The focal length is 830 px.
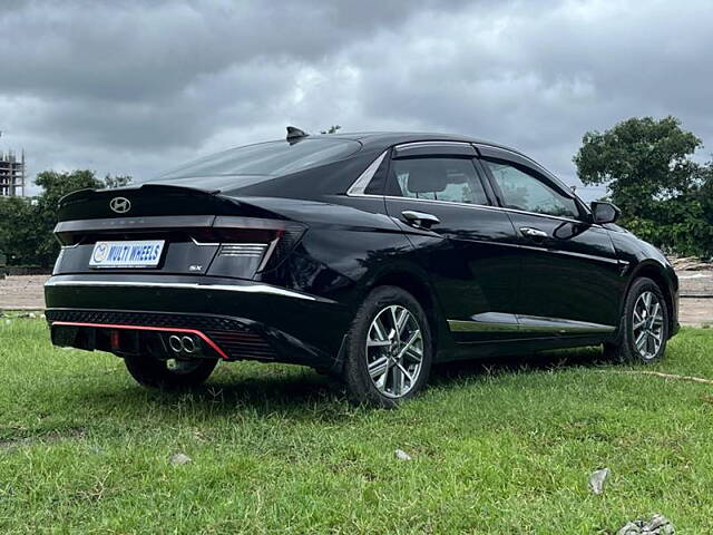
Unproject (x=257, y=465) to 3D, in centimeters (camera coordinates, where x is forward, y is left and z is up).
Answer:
(317, 38, -76)

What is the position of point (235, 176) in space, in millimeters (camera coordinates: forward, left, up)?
(4355, 638, 479)

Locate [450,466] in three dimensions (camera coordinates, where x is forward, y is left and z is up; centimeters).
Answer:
(316, -36, -76)

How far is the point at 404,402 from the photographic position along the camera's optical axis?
4406 mm

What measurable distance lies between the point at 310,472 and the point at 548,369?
3258 mm

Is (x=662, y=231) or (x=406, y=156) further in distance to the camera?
(x=662, y=231)

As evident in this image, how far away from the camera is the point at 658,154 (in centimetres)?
4916

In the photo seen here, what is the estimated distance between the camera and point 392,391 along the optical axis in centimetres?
447

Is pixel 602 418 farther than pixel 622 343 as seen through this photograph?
No

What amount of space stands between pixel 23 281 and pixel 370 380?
2520 centimetres

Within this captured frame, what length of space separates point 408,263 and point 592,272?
6.54ft

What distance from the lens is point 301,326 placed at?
13.0 feet

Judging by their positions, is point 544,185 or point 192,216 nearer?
point 192,216

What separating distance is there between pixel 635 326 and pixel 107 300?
13.3 feet

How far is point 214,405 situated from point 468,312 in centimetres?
157

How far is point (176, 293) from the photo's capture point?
3916mm

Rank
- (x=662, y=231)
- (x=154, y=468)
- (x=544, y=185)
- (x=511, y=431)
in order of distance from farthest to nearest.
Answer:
(x=662, y=231) > (x=544, y=185) > (x=511, y=431) > (x=154, y=468)

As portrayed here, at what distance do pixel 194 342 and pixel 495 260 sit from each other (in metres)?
2.04

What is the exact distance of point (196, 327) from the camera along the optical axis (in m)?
3.88

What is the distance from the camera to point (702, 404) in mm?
4418

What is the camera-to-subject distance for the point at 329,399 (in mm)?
4504

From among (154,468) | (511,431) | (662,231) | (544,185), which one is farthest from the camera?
(662,231)

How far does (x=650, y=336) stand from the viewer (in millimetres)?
6477
